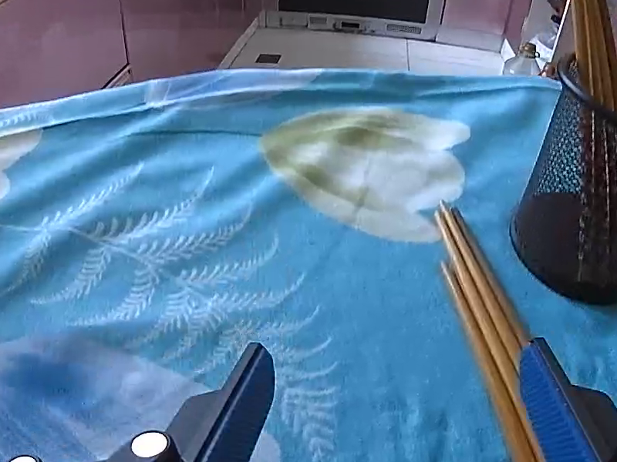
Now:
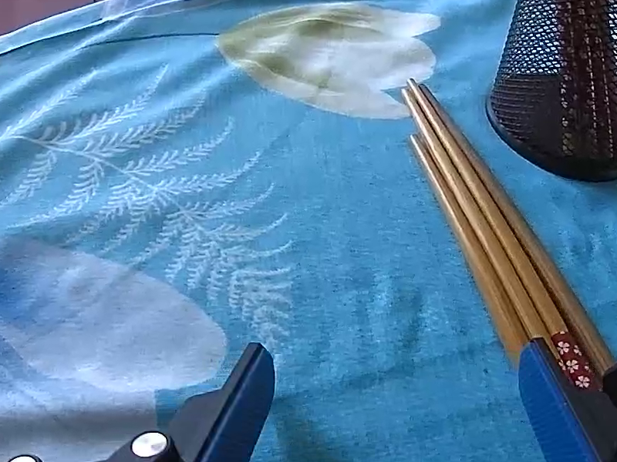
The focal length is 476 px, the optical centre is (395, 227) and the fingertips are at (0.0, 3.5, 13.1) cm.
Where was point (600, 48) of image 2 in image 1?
out of view
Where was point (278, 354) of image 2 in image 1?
out of view
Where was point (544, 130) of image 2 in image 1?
[562, 261]
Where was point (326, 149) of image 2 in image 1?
[364, 273]
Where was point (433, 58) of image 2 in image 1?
[462, 175]
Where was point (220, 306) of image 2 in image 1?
[274, 421]
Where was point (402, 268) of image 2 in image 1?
[430, 391]
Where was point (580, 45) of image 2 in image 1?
[600, 183]
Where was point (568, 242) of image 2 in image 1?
[575, 366]
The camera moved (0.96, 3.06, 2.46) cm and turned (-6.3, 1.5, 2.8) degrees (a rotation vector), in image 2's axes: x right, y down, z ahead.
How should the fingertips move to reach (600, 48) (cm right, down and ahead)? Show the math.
Match in image 1: out of view, so can't triangulate
Estimated depth ~ 16.1 cm
Right of the camera ~ 7.9 cm
Down from the camera ~ -6.9 cm
Offset = (right, down, depth) - fingertips = (7.9, -6.9, 16.1) - (0.0, 3.5, 13.1) = (7.9, -10.4, 3.0) cm
Between the fingers? no
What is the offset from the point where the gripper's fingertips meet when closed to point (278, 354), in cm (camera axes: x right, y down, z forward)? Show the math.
Match in image 1: out of view, so can't triangulate
Estimated depth ~ 13.4 cm
Right of the camera ~ -3.4 cm
Down from the camera ~ 3.8 cm
Offset = (right, down, depth) - fingertips = (-3.4, 3.8, 13.4) - (0.0, 3.5, 13.1) = (-3.4, 0.3, 0.3) cm
Between the fingers? maybe
